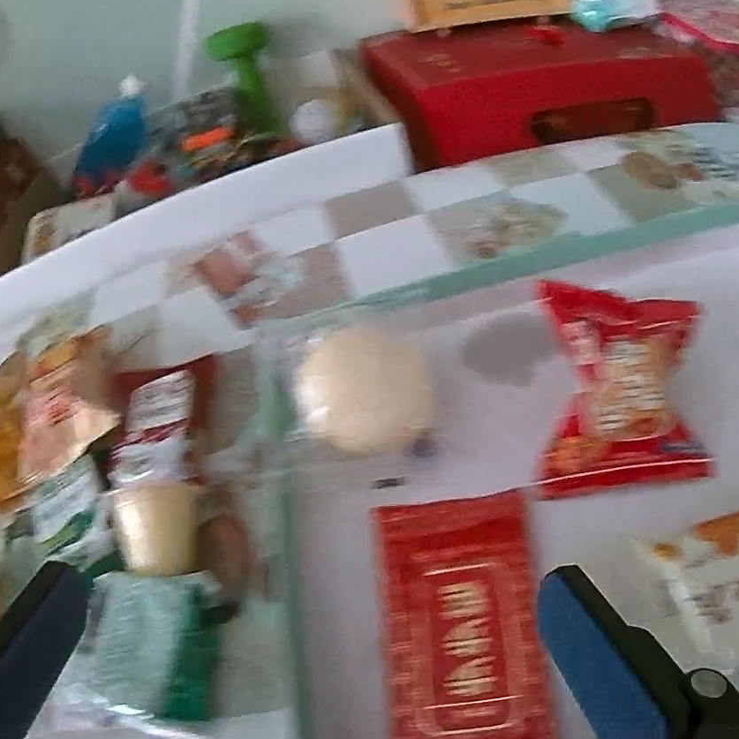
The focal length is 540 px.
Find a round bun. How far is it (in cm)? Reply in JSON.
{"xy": [365, 390], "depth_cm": 21.1}
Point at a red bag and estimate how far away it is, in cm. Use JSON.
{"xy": [621, 395], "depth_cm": 16.4}
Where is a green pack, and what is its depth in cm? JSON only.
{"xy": [153, 646], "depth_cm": 18.4}
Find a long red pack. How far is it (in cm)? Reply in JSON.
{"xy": [462, 651], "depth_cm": 16.4}
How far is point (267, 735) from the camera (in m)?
0.177
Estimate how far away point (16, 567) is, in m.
0.258
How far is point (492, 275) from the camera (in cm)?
25.3
